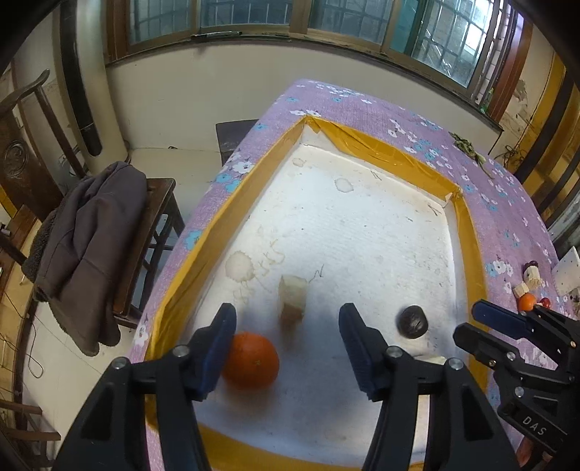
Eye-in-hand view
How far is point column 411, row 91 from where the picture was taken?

0.839 m.

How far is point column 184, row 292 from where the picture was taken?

0.115 m.

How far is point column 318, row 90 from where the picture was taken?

0.428 m.

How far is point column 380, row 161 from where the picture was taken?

0.249 m.

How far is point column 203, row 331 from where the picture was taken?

0.088 m.

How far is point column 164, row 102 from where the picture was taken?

1.104 m.

